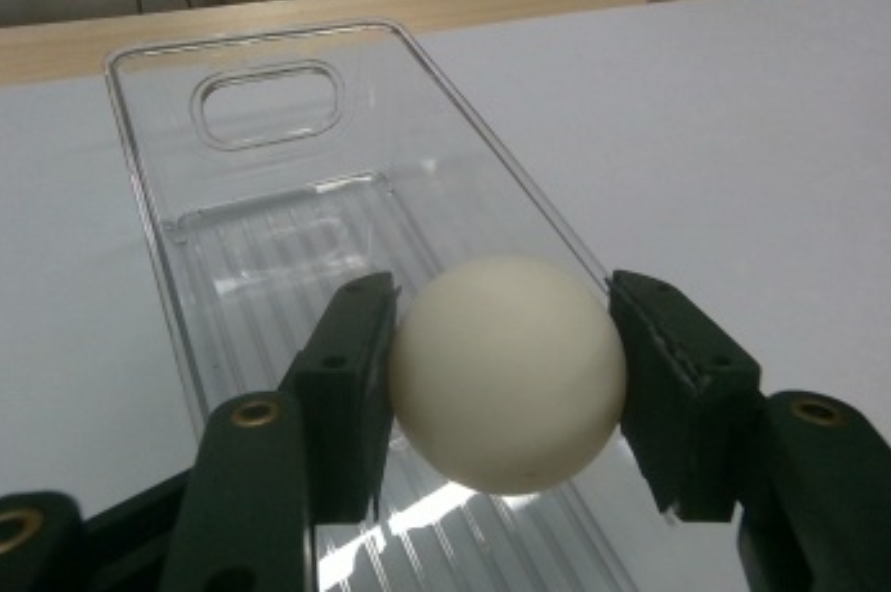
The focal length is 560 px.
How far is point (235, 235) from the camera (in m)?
0.23
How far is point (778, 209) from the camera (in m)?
0.29
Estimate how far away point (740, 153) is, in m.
0.31
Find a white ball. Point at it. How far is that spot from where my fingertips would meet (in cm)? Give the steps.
Where the fingertips would meet: at (495, 320), depth ≈ 11.4 cm
White ball: at (506, 379), depth ≈ 7.1 cm
Forward = object depth − fingertip depth = 7.1 − 11.4 = -4.3 cm
Right of the fingertips ≈ -0.2 cm
Down from the fingertips ≈ 0.5 cm
Straight-line distance = √(forward² + right² + down²) = √((-4.3)² + (-0.2)² + 0.5²) = 4.3 cm
